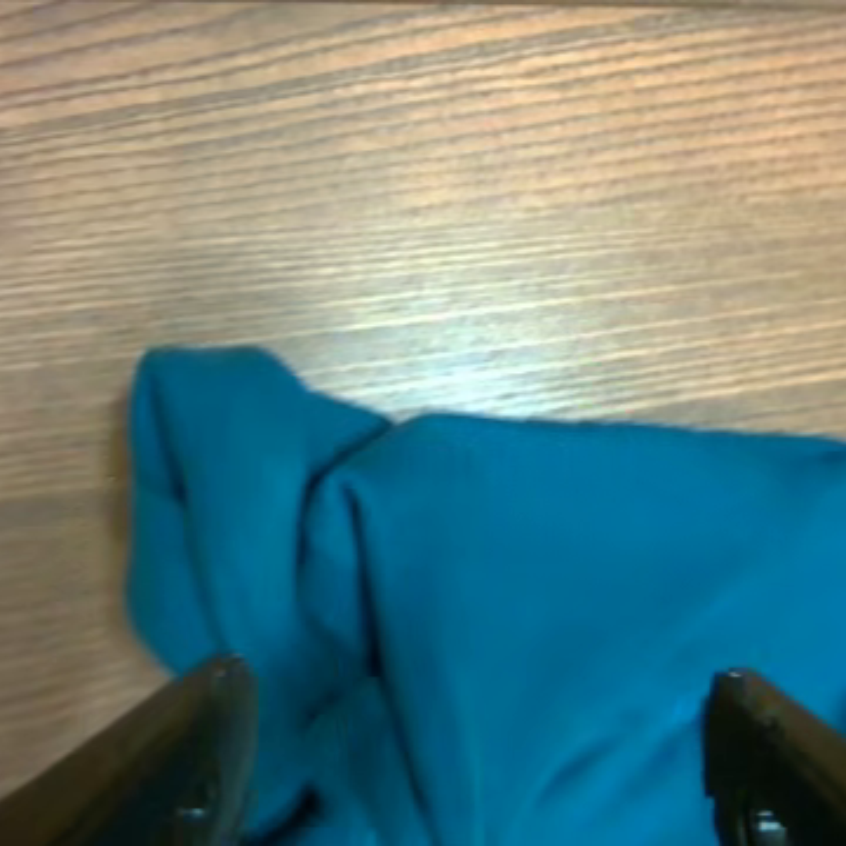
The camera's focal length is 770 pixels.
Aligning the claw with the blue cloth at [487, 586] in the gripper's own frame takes 0.1 centimeters to the right and 8.6 centimeters down.
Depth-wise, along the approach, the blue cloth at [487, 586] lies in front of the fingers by 13.2 centimeters.
